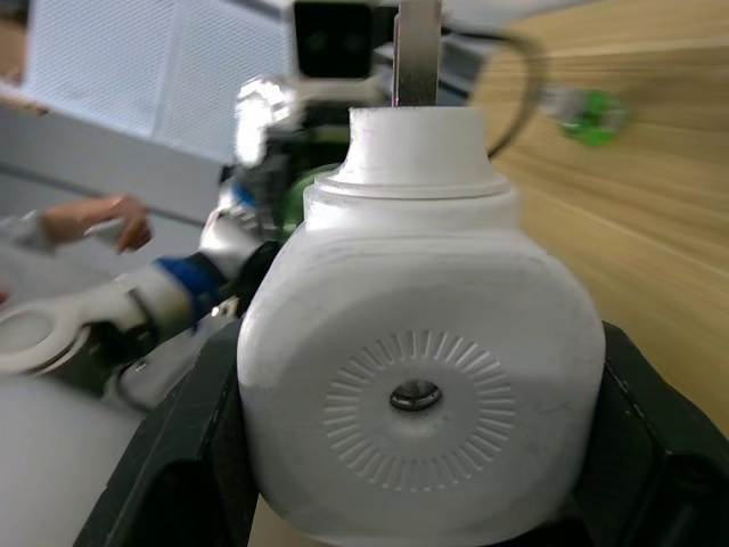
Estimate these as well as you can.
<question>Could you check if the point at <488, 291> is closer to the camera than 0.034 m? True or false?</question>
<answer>False.</answer>
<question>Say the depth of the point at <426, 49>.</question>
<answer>Around 0.072 m.</answer>
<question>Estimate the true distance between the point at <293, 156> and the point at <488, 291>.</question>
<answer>Around 0.181 m.</answer>
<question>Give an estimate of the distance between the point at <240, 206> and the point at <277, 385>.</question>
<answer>Around 0.299 m.</answer>
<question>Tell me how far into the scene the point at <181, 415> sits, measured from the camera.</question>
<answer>Around 0.063 m.</answer>
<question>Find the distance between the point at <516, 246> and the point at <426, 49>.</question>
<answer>Around 0.036 m.</answer>
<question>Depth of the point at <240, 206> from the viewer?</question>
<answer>Around 0.344 m.</answer>
